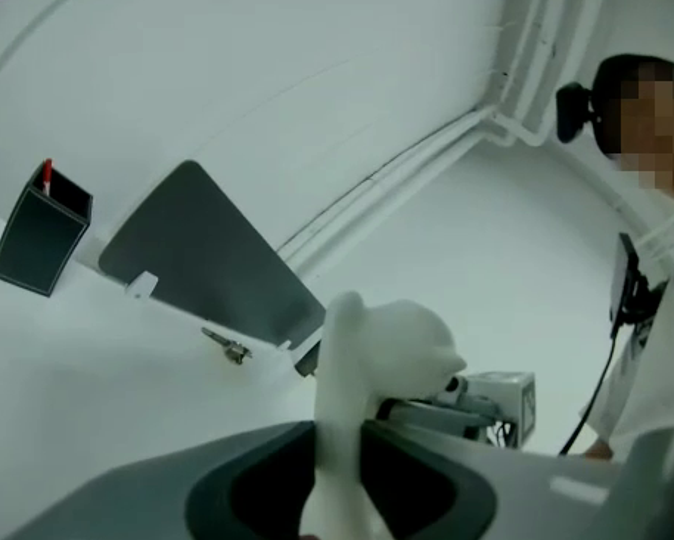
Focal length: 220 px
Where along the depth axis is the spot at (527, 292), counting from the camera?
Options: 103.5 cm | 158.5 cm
103.5 cm
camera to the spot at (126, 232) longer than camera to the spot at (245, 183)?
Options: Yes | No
No
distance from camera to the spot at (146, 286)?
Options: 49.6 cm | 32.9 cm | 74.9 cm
32.9 cm
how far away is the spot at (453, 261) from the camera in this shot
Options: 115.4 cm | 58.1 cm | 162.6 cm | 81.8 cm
115.4 cm
